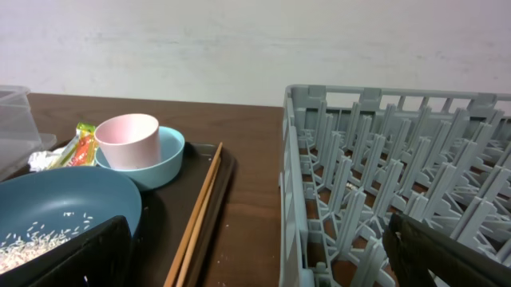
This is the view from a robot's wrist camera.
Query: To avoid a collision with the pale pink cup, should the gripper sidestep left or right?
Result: right
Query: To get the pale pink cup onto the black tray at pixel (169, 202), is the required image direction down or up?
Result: down
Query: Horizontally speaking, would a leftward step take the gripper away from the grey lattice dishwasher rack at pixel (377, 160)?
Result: yes
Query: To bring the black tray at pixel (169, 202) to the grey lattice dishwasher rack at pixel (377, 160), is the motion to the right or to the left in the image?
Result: right
